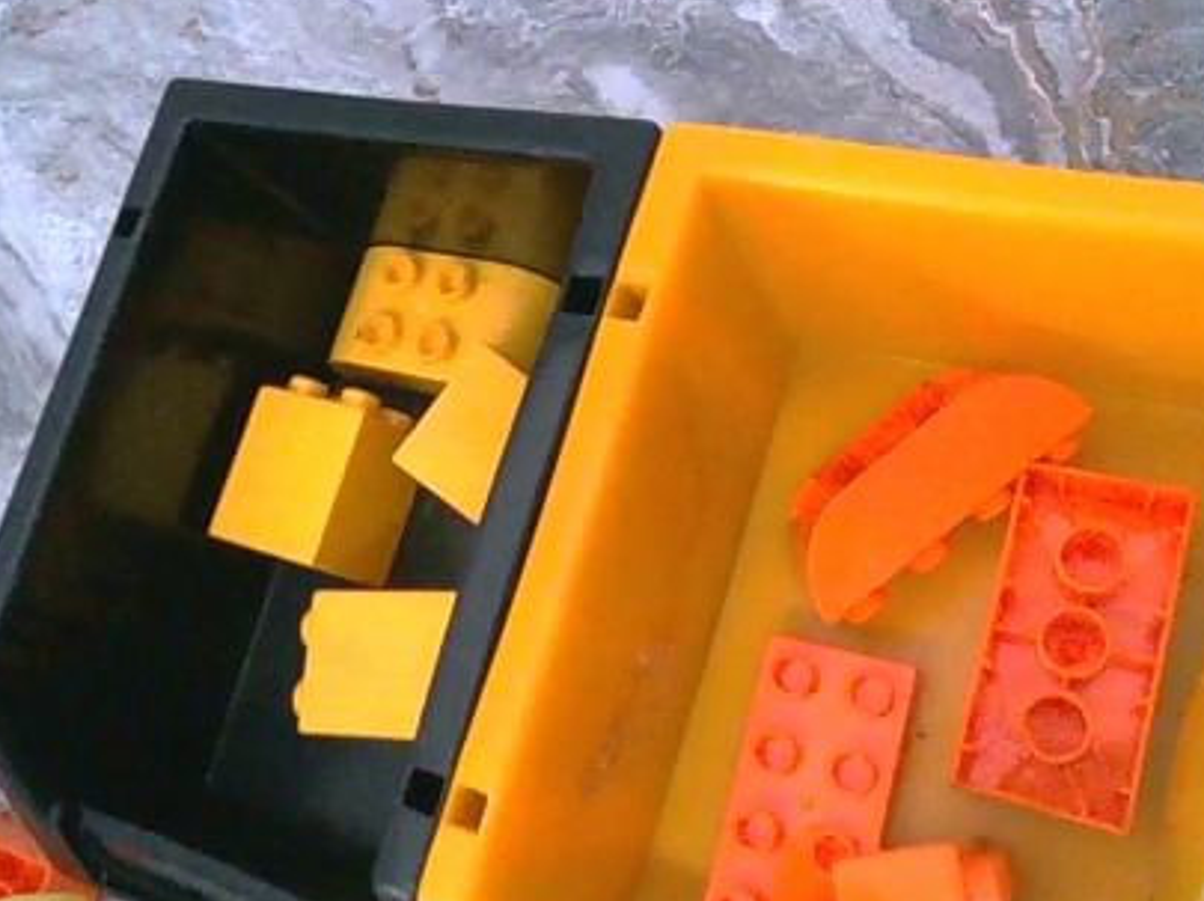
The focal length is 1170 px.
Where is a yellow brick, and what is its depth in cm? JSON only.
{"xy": [316, 495], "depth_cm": 26.8}
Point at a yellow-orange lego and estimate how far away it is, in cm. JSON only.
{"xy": [423, 307], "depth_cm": 28.5}
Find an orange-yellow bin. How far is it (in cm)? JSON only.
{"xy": [798, 278], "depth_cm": 22.8}
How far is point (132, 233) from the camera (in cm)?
24.7
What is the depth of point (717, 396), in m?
0.229
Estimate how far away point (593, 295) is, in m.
0.203
